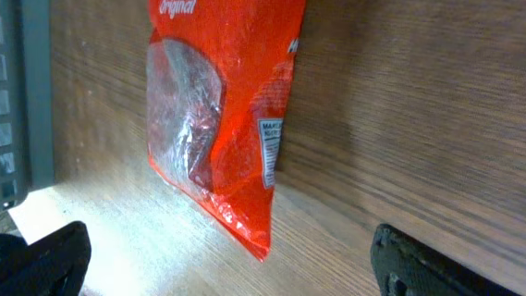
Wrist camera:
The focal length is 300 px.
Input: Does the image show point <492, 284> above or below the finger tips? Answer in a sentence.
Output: In the image, point <492, 284> is below the finger tips.
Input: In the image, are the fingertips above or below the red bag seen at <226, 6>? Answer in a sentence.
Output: In the image, the fingertips are below the red bag seen at <226, 6>.
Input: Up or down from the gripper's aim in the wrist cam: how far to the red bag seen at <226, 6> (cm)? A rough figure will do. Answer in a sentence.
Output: Looking through the wrist camera, the vertical separation between the gripper's forward line and the red bag seen at <226, 6> is 7 centimeters up.
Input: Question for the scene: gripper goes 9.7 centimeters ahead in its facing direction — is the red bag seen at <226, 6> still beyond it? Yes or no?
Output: No
